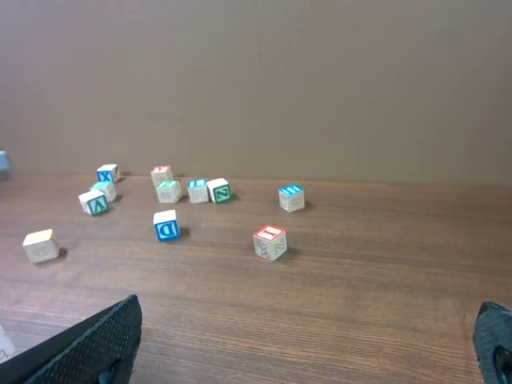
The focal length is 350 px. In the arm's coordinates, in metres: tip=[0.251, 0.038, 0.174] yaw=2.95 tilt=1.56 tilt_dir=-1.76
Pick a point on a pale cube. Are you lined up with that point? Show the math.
Pale cube: pixel (270, 236)
Going straight down, the gripper lands: below the image
Error right in the image ≈ -0.054 m
Error up in the image ≈ 0.285 m
Image right, in the arm's axes = (cos(yaw), sin(yaw)) = (cos(2.95), sin(2.95)) = (-0.982, 0.190)
Image up, in the arm's axes = (-sin(yaw), cos(yaw)) = (-0.190, -0.982)
Move = error right * image right + error up * image up = -0.054 * (-0.982, 0.190) + 0.285 * (-0.190, -0.982) = (-0.001, -0.290) m
Target = tip + move = (0.251, 0.038) + (-0.001, -0.290) = (0.250, -0.252) m
Distance to move = sqrt((-0.001)^2 + (-0.290)^2) = 0.290 m
Lined up (within 0.02 m)? 0.290 >= 0.02, so no
